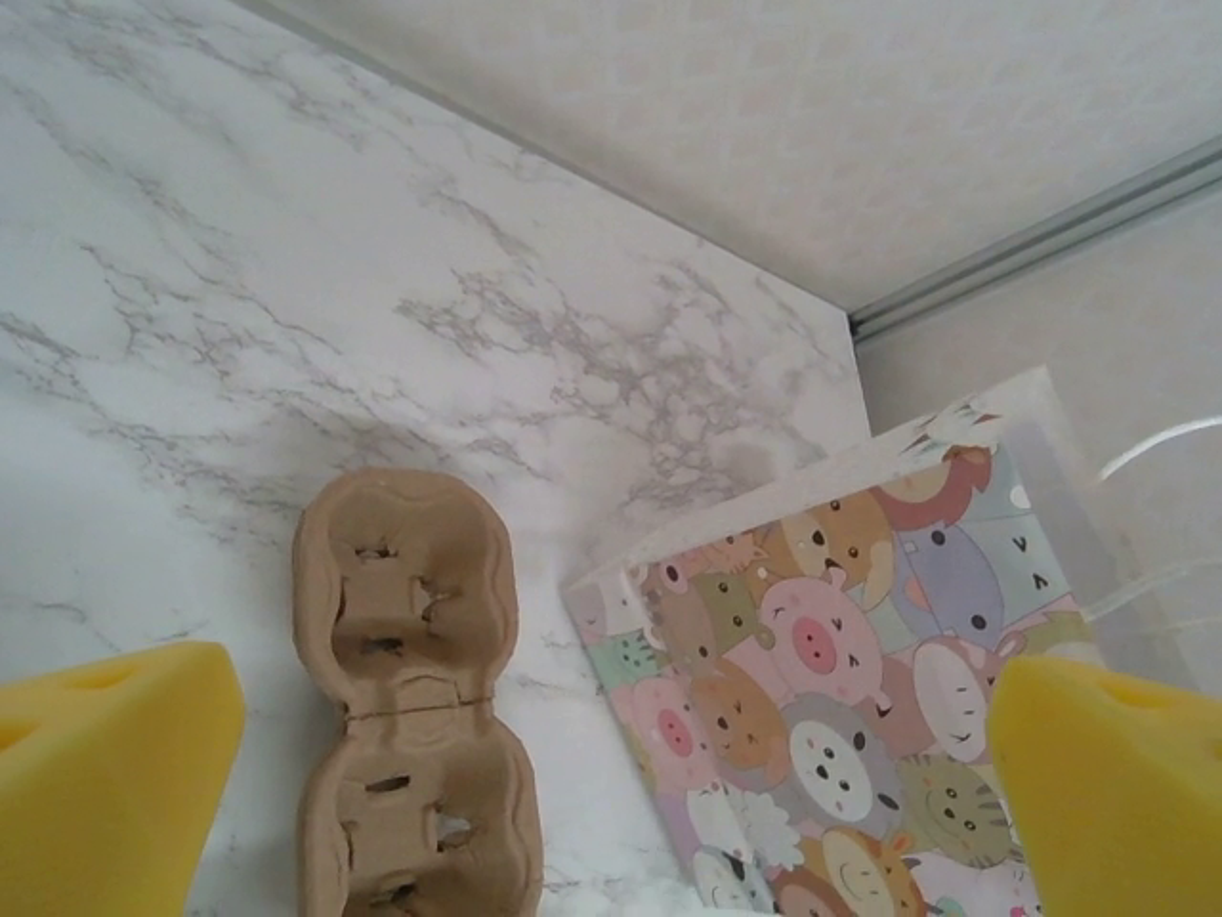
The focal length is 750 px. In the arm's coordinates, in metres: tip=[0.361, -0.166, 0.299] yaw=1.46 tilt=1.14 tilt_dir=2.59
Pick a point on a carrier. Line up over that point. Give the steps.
Carrier: at (401, 707)
Spot straight below the gripper: (116, 760)
Gap right in the picture ≈ 0.091 m
Gap up in the picture ≈ 0.024 m
Picture right, in the arm's axes = (cos(yaw), sin(yaw)) = (cos(1.46), sin(1.46)) = (0.111, 0.994)
Picture up, in the arm's axes = (-sin(yaw), cos(yaw)) = (-0.994, 0.111)
Move = gap right × picture right + gap up × picture up = 0.091 × (0.111, 0.994) + 0.024 × (-0.994, 0.111) = (-0.014, 0.093) m
Goal = tip + move = (0.361, -0.166) + (-0.014, 0.093) = (0.347, -0.073) m
Distance to move = √((-0.014)² + 0.093²) = 0.094 m
Lined up before the move (within 0.02 m)? 0.094 ≥ 0.02, so no
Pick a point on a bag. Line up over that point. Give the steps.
Bag: at (860, 669)
Spot straight below the gripper: (116, 760)
Gap right in the picture ≈ 0.243 m
Gap up in the picture ≈ 0.045 m
Picture right, in the arm's axes = (cos(yaw), sin(yaw)) = (cos(1.46), sin(1.46)) = (0.111, 0.994)
Picture up, in the arm's axes = (-sin(yaw), cos(yaw)) = (-0.994, 0.111)
Move = gap right × picture right + gap up × picture up = 0.243 × (0.111, 0.994) + 0.045 × (-0.994, 0.111) = (-0.018, 0.247) m
Goal = tip + move = (0.361, -0.166) + (-0.018, 0.247) = (0.343, 0.081) m
Distance to move = √((-0.018)² + 0.247²) = 0.248 m
Lined up before the move (within 0.02 m)? 0.248 ≥ 0.02, so no
